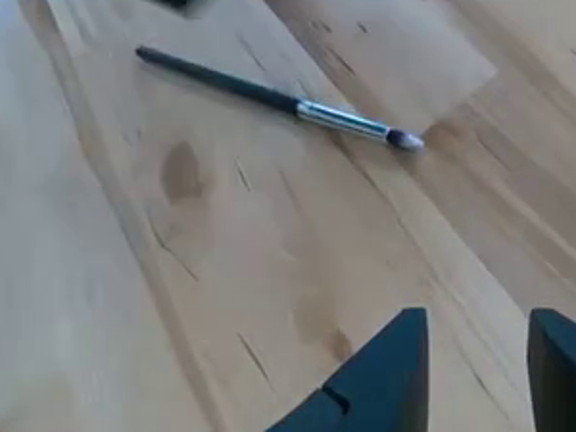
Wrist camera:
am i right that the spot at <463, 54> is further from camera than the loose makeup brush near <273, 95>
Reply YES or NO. NO
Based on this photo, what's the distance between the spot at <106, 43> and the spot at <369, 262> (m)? 0.193 metres
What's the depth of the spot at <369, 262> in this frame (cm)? 18.6 centimetres
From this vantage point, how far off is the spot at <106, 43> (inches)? 12.4 inches
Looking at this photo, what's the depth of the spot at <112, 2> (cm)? 33.1 centimetres
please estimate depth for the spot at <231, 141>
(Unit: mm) 241 millimetres
